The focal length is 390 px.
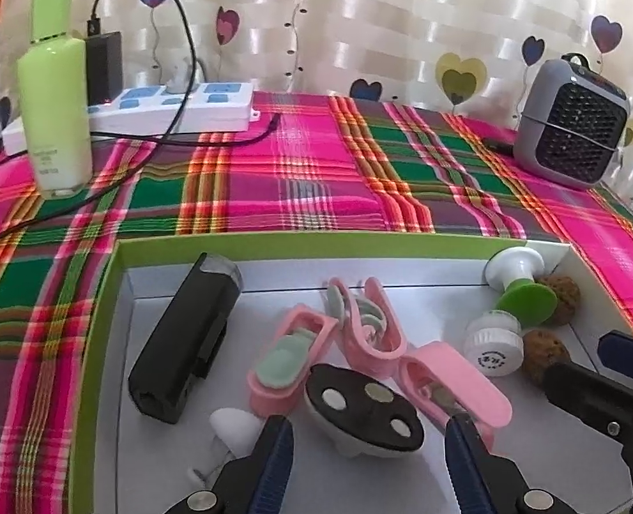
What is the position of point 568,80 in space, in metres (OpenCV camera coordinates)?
(0.228, -0.182, 0.293)

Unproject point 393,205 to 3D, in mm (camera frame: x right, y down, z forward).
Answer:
(50, -35, 255)

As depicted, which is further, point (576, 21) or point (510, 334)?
point (576, 21)

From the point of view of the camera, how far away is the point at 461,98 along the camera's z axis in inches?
19.21

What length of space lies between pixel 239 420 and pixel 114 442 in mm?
53

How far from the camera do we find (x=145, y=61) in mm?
423

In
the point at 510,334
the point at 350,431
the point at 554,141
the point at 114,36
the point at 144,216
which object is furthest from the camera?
the point at 554,141

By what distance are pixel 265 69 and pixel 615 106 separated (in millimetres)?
387

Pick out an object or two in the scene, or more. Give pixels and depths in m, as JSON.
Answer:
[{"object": "black disc", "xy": [366, 411], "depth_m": 0.123}]

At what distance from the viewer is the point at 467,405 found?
12.4cm

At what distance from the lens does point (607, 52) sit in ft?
1.415

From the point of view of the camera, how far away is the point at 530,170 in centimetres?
36.1

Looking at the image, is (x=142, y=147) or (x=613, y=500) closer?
(x=613, y=500)

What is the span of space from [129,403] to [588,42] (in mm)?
711

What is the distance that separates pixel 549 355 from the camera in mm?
149

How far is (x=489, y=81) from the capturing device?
0.467 m

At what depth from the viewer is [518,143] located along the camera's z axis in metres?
0.359

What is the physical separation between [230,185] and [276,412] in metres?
0.167
